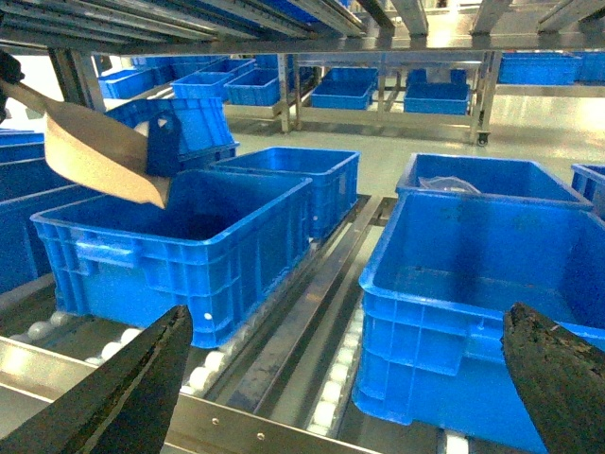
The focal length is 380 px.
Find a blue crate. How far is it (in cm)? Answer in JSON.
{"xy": [230, 235], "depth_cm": 51.6}
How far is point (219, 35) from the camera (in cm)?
114.7
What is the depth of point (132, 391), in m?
0.069
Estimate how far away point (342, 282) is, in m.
0.779
